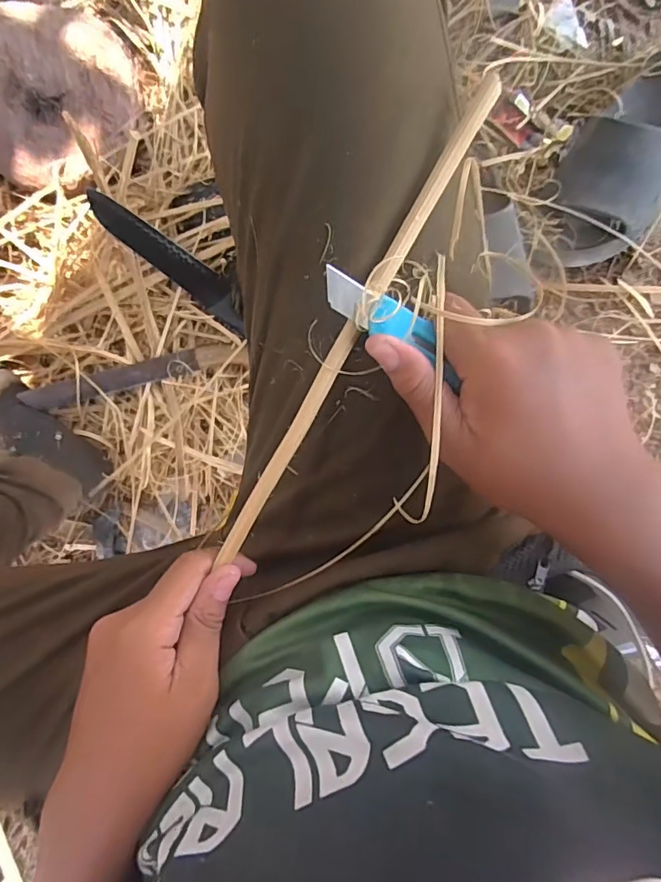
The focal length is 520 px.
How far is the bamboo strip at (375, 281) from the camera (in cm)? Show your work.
Edge pixels: (496, 77), (216, 566)
Real size ≈ 28.8 cm
Size in the image = √((496 − 216)² + (566 − 77)²) = 563 px
Depth = focal length × real size / size in the image = 520 × 28.8 / 563 = 26.6 cm
